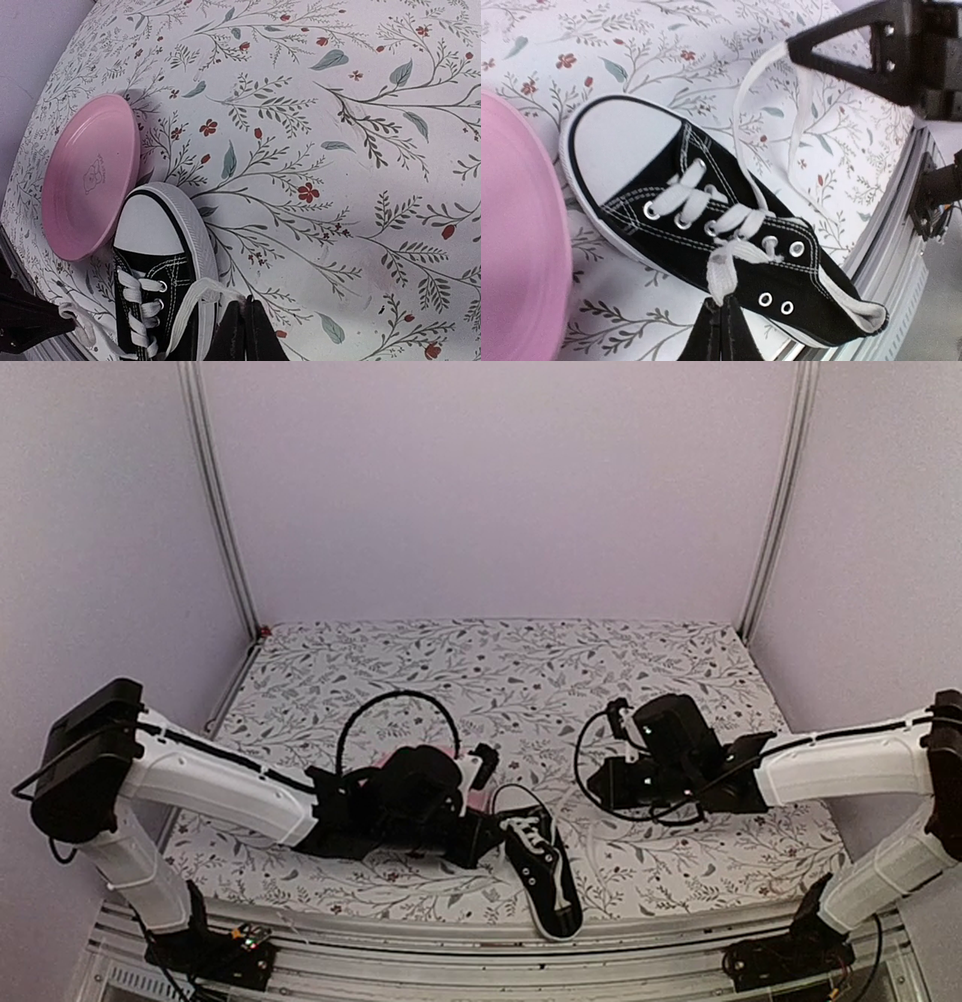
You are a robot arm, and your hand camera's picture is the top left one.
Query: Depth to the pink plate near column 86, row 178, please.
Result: About 10.7 in.
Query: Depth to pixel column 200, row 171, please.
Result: About 8.4 in.
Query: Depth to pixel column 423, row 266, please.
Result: About 5.0 in.
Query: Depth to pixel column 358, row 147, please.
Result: About 6.5 in.
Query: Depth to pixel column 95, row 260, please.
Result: About 9.5 in.
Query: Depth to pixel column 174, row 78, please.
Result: About 10.3 in.
